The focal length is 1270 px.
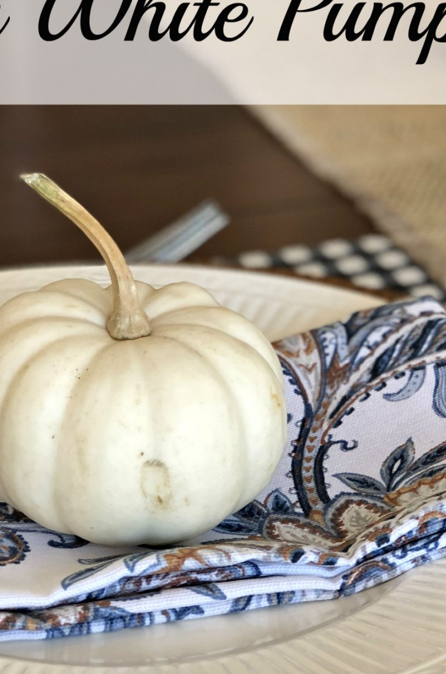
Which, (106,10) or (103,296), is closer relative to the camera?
(103,296)

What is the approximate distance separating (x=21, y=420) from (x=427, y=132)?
0.66 m

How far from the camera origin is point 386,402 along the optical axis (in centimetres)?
48

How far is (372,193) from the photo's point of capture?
0.87 m

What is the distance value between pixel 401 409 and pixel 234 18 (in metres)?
0.87

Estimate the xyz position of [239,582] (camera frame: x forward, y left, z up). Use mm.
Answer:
(394, -5, -75)

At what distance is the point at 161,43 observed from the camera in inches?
40.9

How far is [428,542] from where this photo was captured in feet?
1.35

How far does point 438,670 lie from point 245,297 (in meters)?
0.25

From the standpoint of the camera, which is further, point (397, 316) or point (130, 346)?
point (397, 316)

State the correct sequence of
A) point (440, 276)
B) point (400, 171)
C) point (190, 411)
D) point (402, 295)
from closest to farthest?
1. point (190, 411)
2. point (402, 295)
3. point (440, 276)
4. point (400, 171)

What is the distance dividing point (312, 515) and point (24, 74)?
64 centimetres

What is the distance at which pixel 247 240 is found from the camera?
0.78 metres

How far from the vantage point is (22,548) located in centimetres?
42

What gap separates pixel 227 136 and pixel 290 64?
256 mm

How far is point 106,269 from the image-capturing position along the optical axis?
0.60 m

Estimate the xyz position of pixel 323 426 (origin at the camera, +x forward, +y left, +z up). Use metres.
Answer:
(0.48, -0.04, -0.03)

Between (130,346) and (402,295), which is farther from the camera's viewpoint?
(402,295)

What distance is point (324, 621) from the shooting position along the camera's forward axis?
39 cm

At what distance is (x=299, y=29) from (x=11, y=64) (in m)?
0.35

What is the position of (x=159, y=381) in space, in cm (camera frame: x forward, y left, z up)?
(41, 2, -1)

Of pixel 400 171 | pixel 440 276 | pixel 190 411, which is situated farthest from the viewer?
pixel 400 171

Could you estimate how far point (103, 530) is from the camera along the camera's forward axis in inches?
16.2
